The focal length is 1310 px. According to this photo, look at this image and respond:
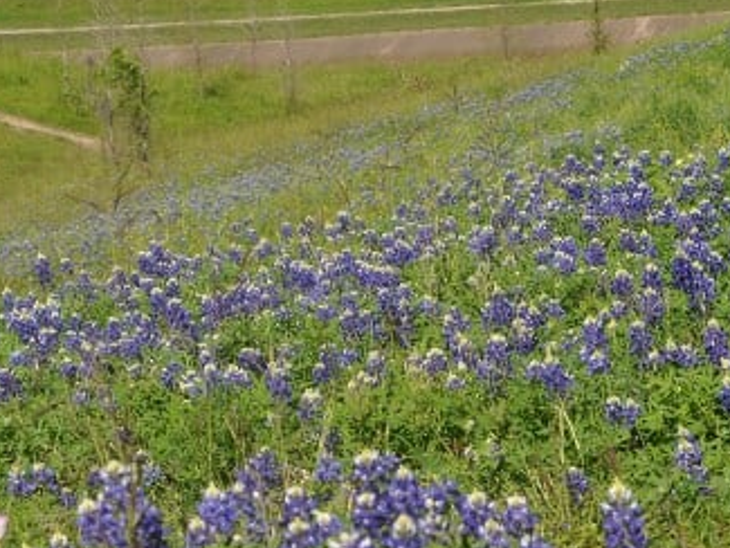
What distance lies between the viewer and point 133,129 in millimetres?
31053

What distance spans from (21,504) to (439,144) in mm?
11797

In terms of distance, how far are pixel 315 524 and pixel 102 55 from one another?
43052 millimetres

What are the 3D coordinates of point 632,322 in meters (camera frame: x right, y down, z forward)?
(1.36, 0.25, 6.78)

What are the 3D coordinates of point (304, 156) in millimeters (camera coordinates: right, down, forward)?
(-1038, -2013, 22409)

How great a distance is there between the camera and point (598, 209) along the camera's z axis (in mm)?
8973

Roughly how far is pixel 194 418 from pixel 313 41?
43.8 meters

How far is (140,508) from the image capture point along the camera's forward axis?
414 centimetres

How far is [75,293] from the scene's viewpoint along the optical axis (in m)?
10.2

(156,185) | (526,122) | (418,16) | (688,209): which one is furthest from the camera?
(418,16)

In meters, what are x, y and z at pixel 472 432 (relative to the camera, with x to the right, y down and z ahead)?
(0.49, 0.72, 5.98)

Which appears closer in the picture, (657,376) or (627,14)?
(657,376)

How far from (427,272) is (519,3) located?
149 feet

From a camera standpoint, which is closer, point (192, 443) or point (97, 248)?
point (192, 443)

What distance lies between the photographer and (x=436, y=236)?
9.20 metres

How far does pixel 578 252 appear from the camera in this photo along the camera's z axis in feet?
26.8

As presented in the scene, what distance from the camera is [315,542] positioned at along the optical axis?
4.10 m

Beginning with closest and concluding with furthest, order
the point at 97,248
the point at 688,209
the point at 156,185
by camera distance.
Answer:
the point at 688,209
the point at 97,248
the point at 156,185

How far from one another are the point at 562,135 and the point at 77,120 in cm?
3255

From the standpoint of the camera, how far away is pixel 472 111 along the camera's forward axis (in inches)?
851

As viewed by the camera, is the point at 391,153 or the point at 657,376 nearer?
the point at 657,376

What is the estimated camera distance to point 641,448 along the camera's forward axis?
5.62m

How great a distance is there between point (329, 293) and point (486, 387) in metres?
2.23
